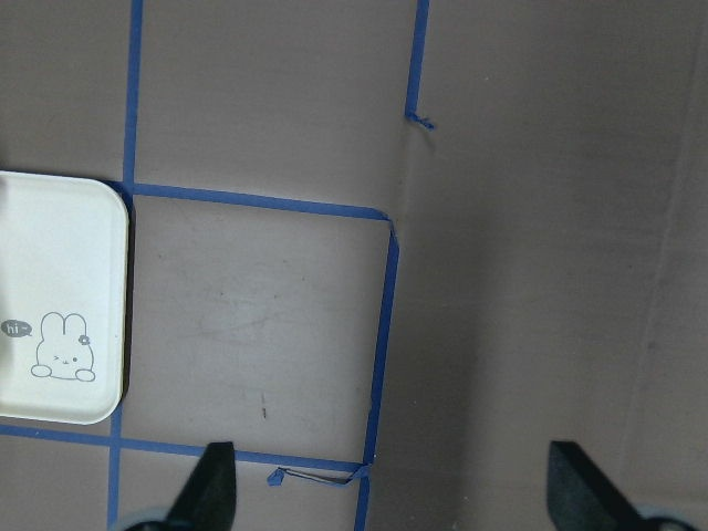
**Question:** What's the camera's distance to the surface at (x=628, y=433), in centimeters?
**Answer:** Roughly 48 centimeters from the viewpoint.

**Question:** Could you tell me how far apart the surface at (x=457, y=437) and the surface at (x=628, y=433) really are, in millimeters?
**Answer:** Around 161 millimeters.

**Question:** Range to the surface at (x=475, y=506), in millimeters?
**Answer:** The depth is 491 millimeters.

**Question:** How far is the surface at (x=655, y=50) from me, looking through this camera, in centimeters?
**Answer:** Roughly 43 centimeters.

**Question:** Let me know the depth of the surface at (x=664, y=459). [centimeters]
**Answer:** It's roughly 48 centimeters from the lens.

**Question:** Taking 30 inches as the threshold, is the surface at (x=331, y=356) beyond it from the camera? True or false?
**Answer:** False.

